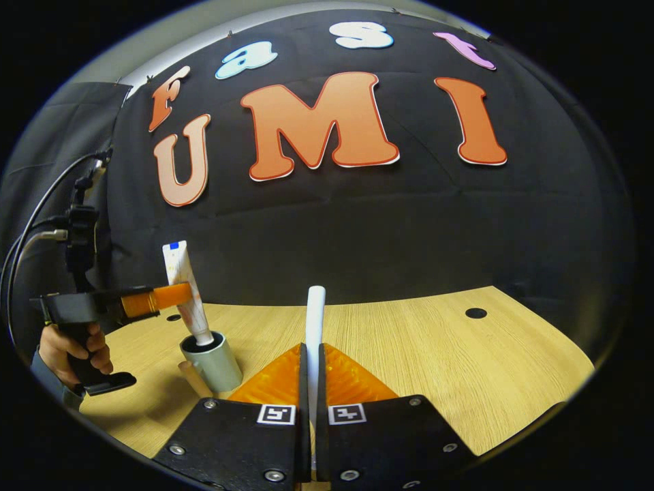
Which one is more distant from the lens: the surface at column 400, row 350 or the surface at column 154, row 164?
the surface at column 154, row 164

i need the depth for the surface at column 178, row 177
Give it in inches.
22.9 inches

Next, the distance between the surface at column 308, row 285 and the surface at column 464, row 318. Give it in inches.
16.6 inches

Depth of the surface at column 431, row 204 from the viewer? Give it in inches.
18.6 inches

Determine the distance from the surface at column 154, row 164 to the surface at column 351, row 267. Give it in inches.
32.8 inches

Please report the distance between the lens and the surface at column 351, row 267. Give it in inches.
22.0 inches

